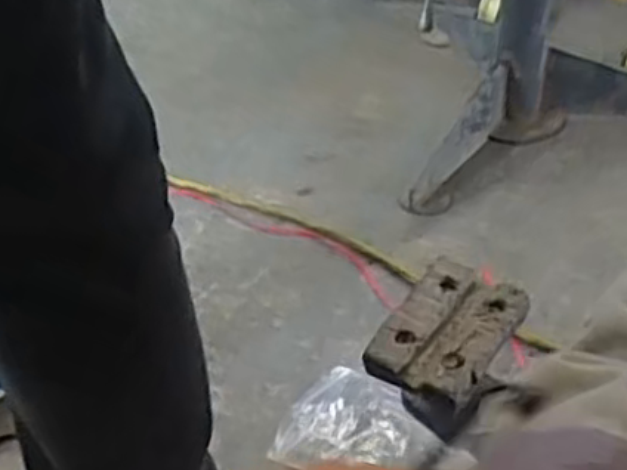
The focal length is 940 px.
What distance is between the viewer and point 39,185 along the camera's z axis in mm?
459

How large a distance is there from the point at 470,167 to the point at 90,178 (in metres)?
0.700

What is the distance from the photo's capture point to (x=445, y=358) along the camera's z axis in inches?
27.34

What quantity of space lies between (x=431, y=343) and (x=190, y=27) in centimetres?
82.9

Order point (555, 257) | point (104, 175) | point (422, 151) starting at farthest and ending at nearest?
point (422, 151)
point (555, 257)
point (104, 175)

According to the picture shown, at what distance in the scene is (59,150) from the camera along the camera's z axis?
45.9 centimetres

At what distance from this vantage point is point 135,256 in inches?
20.20

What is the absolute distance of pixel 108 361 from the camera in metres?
0.537

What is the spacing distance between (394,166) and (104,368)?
63.8cm

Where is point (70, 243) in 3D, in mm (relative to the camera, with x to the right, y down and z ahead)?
(-115, 5, 479)

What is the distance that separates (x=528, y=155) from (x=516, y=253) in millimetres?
179

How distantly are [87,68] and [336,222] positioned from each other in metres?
0.603

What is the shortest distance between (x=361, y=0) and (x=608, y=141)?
466 millimetres

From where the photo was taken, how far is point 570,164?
3.680ft

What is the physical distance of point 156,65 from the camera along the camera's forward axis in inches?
51.51

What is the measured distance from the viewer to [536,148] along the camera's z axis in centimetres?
114.7

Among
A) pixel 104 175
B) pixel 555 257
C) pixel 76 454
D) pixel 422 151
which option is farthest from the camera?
pixel 422 151

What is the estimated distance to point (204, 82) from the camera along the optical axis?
127.3 centimetres

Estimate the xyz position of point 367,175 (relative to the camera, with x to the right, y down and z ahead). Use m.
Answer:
(0.066, -0.069, 1.118)

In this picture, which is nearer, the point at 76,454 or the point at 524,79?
the point at 76,454

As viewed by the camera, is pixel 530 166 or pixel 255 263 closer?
pixel 255 263

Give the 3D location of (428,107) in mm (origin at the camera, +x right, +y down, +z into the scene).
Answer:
(150, -163, 1215)

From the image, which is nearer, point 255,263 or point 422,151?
point 255,263
